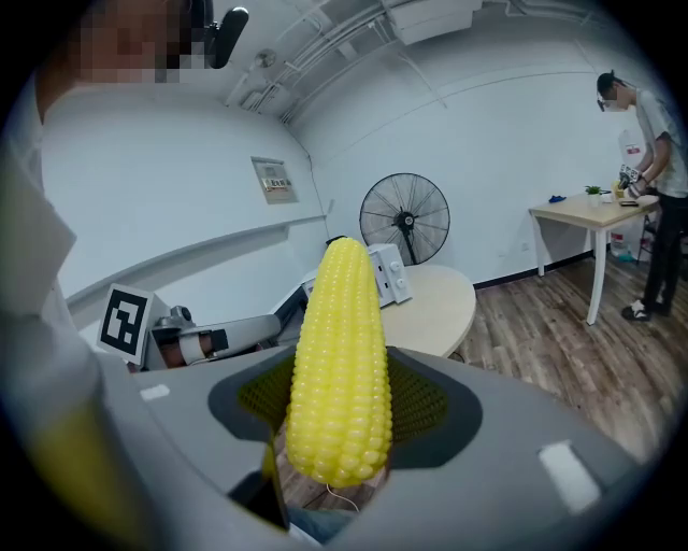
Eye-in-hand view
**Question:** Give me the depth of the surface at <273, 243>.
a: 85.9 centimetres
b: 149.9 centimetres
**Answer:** b: 149.9 centimetres

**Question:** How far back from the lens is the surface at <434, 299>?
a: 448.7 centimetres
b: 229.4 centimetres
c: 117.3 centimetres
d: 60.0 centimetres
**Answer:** d: 60.0 centimetres

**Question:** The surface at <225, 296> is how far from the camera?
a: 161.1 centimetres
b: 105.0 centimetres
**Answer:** b: 105.0 centimetres

